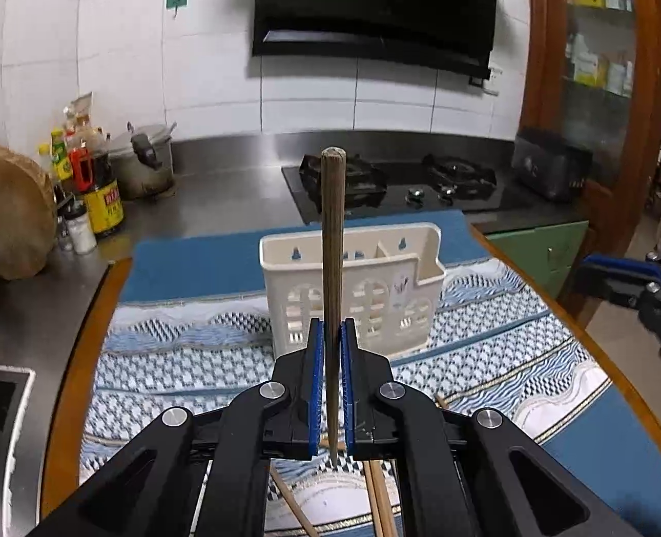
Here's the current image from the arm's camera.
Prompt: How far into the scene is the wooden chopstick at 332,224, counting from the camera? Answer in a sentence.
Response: Relative to the camera, the wooden chopstick at 332,224 sits at a depth of 96 mm.

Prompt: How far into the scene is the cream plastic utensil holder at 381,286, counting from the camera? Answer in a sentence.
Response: Relative to the camera, the cream plastic utensil holder at 381,286 sits at a depth of 300 mm.

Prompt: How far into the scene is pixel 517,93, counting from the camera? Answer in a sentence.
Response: Relative to the camera, pixel 517,93 sits at a depth of 1093 mm.

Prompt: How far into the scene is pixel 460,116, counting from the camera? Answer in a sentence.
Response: Relative to the camera, pixel 460,116 sits at a depth of 1110 mm.

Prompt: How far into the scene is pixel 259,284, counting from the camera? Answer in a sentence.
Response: Relative to the camera, pixel 259,284 sits at a depth of 478 mm.

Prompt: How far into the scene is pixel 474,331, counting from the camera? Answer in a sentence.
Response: Relative to the camera, pixel 474,331 sits at a depth of 396 mm.

